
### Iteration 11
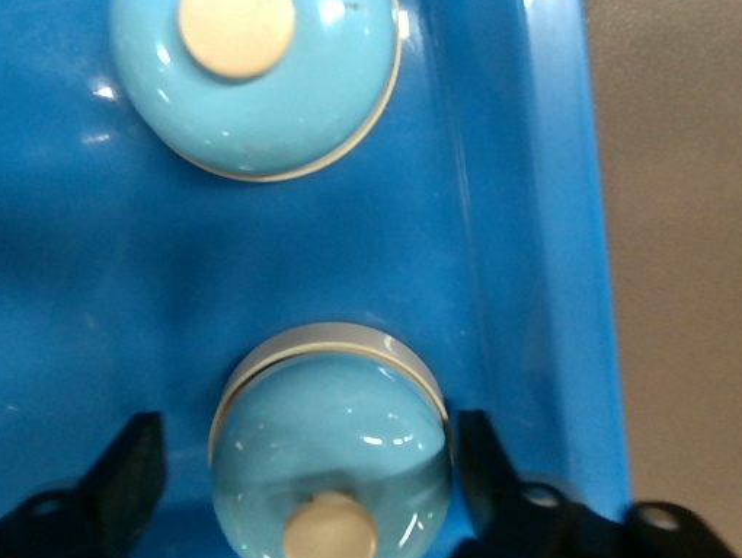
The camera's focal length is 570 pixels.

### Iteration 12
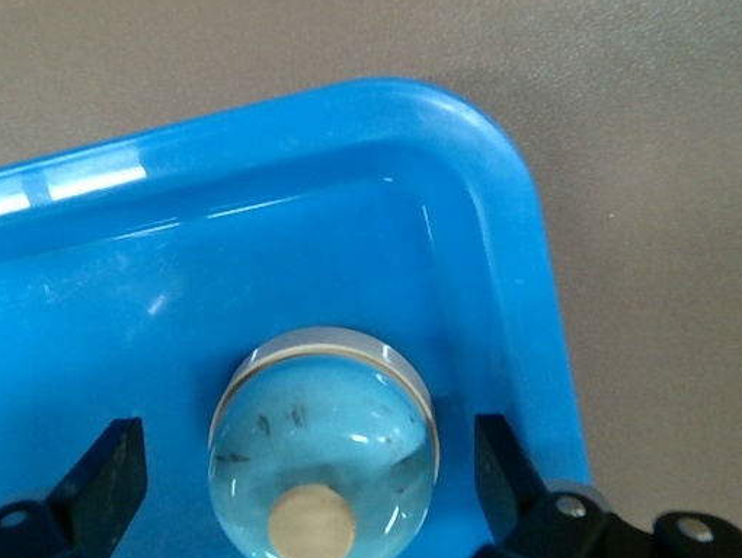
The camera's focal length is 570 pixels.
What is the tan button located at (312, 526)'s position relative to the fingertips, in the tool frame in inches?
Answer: Right by 0.1 inches, down by 0.2 inches, back by 1.6 inches.
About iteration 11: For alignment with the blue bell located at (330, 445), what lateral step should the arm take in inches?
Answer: Right by 0.3 inches.
